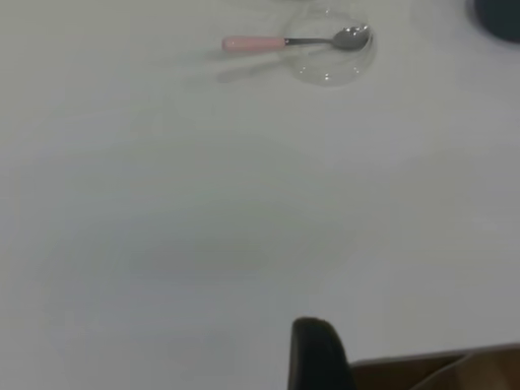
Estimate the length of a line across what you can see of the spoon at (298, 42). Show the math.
Actual span ≈ 13.4 cm
Edges: (225, 49), (369, 36)
Span in pixels = √((369 - 225)² + (49 - 36)²) = 145 px
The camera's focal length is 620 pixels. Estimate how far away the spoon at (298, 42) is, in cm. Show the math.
Distance = focal length · actual span / span in pixels = 620 · 13.4 / 145 = 57.3 cm
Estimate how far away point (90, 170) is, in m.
0.539
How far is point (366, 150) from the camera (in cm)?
53.5
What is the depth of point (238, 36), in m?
0.591
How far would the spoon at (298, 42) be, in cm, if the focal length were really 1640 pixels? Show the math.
Distance = focal length · actual span / span in pixels = 1640 · 13.4 / 145 = 151.6 cm
